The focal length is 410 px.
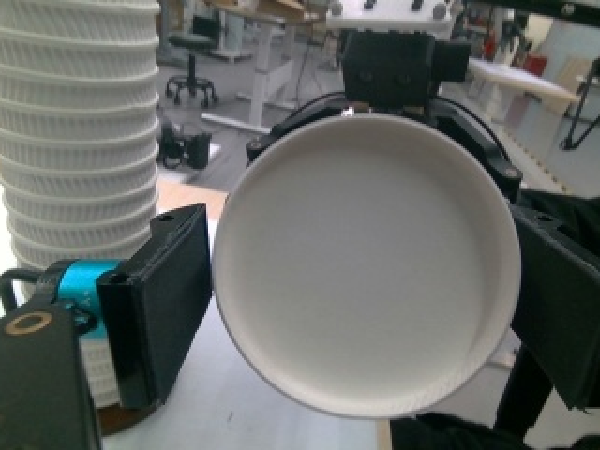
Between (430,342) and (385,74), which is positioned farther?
(385,74)

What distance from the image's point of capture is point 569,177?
2810 mm

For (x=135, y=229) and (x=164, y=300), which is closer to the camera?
(x=164, y=300)

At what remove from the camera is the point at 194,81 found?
296.9 centimetres

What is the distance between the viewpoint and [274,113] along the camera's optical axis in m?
3.053

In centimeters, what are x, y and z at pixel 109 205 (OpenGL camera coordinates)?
(-9.8, 1.0, -21.3)

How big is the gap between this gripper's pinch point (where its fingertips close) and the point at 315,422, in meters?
0.247

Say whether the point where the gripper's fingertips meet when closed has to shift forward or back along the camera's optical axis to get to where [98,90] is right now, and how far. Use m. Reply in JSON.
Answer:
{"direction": "forward", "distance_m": 0.070}

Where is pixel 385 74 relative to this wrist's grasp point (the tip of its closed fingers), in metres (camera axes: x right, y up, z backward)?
(0.026, 0.077, -0.074)

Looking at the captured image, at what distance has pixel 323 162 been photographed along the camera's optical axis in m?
0.082

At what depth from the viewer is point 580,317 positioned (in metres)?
0.066

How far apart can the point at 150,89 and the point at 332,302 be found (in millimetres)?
172

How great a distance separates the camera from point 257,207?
0.084 m

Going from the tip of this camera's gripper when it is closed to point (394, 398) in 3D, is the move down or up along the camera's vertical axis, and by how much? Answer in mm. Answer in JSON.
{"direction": "down", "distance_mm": 26}

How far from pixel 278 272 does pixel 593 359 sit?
0.185 feet

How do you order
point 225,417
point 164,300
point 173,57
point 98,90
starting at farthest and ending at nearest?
point 173,57 > point 225,417 > point 98,90 > point 164,300

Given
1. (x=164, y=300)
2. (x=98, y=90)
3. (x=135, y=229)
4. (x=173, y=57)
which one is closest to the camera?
(x=164, y=300)

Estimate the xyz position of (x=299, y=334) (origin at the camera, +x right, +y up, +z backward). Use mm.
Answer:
(0, -22, -81)

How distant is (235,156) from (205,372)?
6.939 feet

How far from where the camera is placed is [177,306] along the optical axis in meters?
0.077

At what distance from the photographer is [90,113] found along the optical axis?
0.185m

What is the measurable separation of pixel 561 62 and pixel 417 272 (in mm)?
6435

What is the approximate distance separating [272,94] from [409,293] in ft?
10.155

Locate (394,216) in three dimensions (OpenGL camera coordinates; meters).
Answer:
(0.019, 0.002, -0.083)

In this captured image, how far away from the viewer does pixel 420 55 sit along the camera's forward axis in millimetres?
180

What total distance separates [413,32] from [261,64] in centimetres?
259.4

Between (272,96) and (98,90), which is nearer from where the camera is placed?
(98,90)
